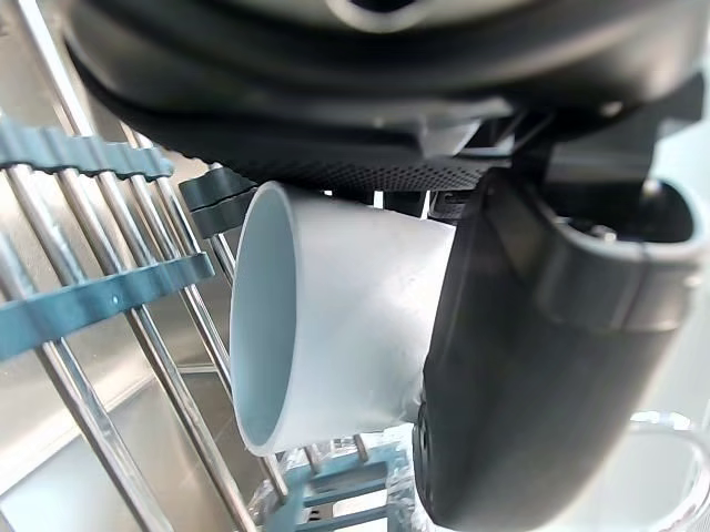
| the surface at (314, 354) z distance from camera (inches) | 3.1 |
| sensor-to-cup at (333, 320) distance (inches) | 3.1 |
| the surface at (511, 514) compared to the surface at (350, 34), nearer | surface at (350, 34) |
| farther of the surface at (245, 108) and the surface at (298, 261) | surface at (298, 261) |
| the surface at (334, 432) depth value (inches) | 3.4 |
